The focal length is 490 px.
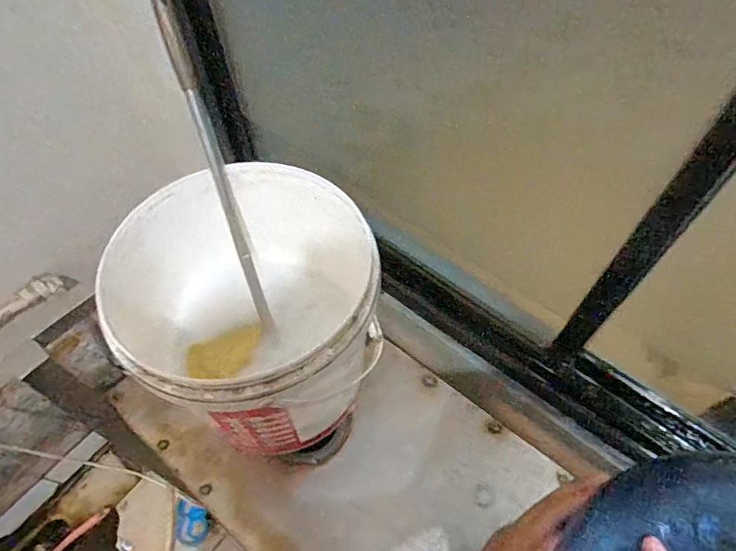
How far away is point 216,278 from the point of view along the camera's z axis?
2.470 feet

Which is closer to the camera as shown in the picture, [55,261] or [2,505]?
[55,261]

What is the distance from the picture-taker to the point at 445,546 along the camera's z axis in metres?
0.643

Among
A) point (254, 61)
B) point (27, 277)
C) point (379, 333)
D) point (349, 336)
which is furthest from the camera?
point (27, 277)

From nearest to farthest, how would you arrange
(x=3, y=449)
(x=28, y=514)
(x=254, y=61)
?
(x=254, y=61)
(x=3, y=449)
(x=28, y=514)

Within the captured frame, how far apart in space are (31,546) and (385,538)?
3.753ft

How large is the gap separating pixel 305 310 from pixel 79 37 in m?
0.526

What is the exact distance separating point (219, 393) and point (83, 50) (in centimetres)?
60.9

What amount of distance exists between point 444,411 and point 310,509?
0.785ft

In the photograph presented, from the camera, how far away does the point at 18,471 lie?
115.1 centimetres

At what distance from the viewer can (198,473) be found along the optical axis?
685mm

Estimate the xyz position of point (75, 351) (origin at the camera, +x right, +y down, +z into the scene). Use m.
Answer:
(-0.663, 0.173, 1.099)

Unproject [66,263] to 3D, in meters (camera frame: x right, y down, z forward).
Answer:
(-0.635, -0.026, 1.021)

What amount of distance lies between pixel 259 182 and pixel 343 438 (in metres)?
0.392

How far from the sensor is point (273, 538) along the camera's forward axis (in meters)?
0.646

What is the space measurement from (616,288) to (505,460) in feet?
1.021

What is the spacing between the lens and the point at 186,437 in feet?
2.336

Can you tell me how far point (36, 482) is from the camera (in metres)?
1.209

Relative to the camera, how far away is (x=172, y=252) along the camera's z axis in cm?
66.4

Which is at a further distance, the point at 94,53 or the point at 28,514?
the point at 28,514

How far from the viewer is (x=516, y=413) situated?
2.561 ft

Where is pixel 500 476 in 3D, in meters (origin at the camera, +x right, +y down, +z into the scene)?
(0.189, 0.287, 0.692)

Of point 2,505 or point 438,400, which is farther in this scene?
point 2,505
